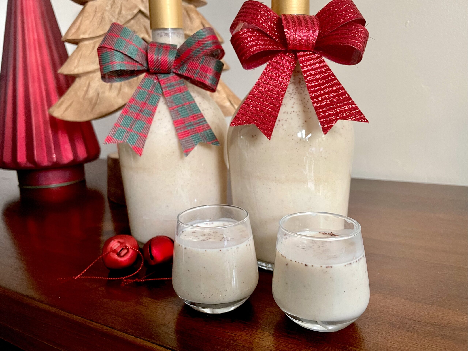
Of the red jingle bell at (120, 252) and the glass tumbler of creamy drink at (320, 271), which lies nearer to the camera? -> glass tumbler of creamy drink
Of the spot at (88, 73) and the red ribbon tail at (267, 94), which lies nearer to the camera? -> red ribbon tail at (267, 94)
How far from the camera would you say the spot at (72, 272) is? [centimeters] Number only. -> 38.7
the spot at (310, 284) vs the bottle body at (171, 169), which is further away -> bottle body at (171, 169)
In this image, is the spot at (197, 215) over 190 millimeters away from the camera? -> Yes
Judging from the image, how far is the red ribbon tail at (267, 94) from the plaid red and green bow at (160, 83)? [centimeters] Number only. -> 9.1
